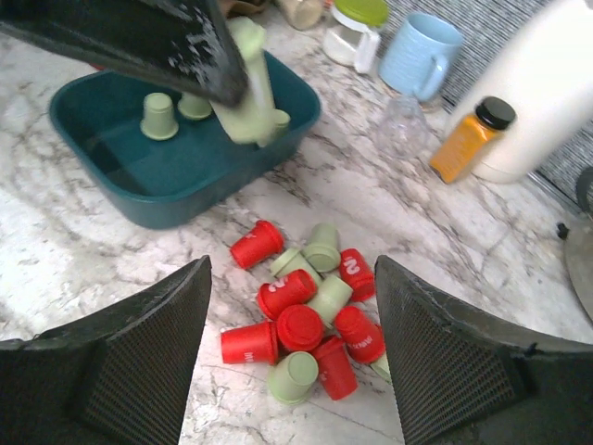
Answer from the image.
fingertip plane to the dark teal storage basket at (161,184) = 0.180 meters
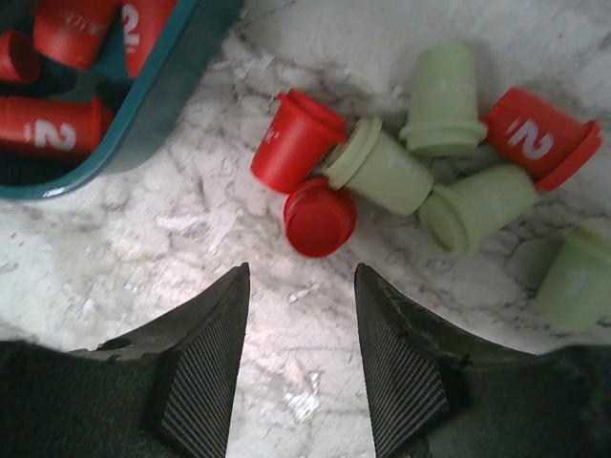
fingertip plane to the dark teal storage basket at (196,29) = 0.063 meters
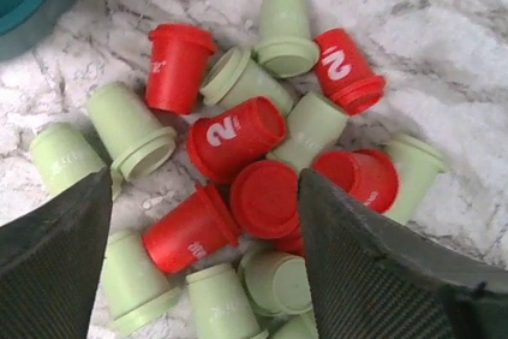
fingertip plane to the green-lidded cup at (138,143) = 0.053 meters
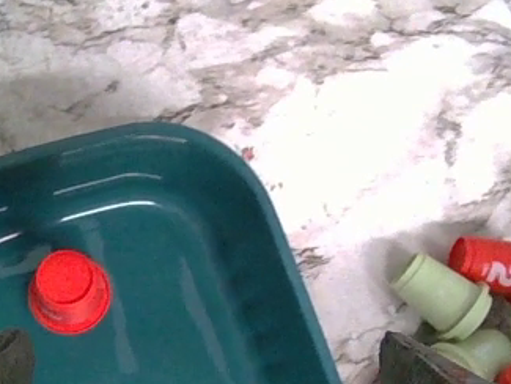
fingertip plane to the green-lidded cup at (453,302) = 0.101 meters
